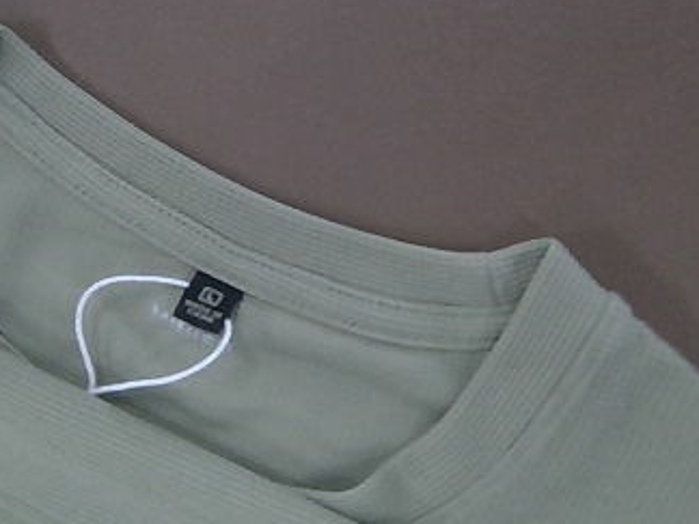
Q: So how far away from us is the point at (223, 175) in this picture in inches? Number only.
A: 10.8
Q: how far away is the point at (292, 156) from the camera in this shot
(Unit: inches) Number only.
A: 10.6
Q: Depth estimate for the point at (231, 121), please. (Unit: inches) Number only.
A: 10.7
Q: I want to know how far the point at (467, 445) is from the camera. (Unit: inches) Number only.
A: 10.9
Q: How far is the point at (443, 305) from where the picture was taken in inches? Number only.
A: 10.7
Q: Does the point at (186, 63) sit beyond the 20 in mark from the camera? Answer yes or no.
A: no
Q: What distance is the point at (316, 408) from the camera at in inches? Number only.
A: 10.8
